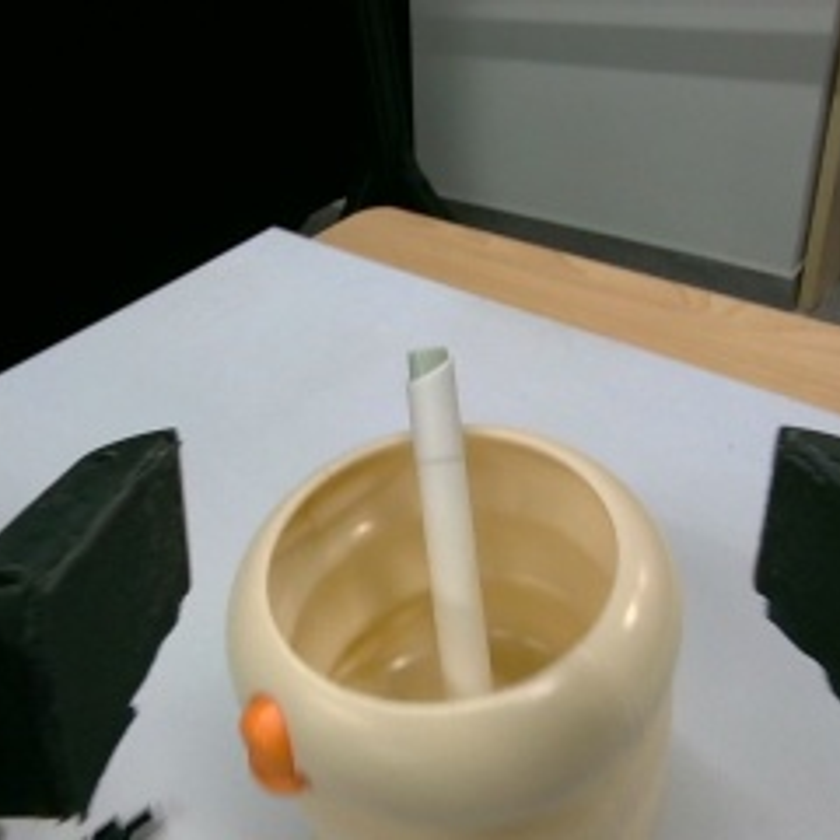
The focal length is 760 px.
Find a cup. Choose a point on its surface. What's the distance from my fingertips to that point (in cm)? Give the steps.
Where the fingertips would meet: at (465, 464), depth ≈ 11.2 cm
Cup: at (526, 761), depth ≈ 13.8 cm
Ahead = object depth - fingertip depth = 13.8 - 11.2 = 2.6 cm
Right of the fingertips ≈ 1.3 cm
Down from the fingertips ≈ 5.6 cm
Distance = sqrt(ahead^2 + right^2 + down^2) = sqrt(2.6^2 + 1.3^2 + 5.6^2) = 6.3 cm
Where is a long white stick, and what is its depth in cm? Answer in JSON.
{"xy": [435, 383], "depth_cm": 18.8}
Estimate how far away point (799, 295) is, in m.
1.45
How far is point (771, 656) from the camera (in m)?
0.24
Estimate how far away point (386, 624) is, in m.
0.23
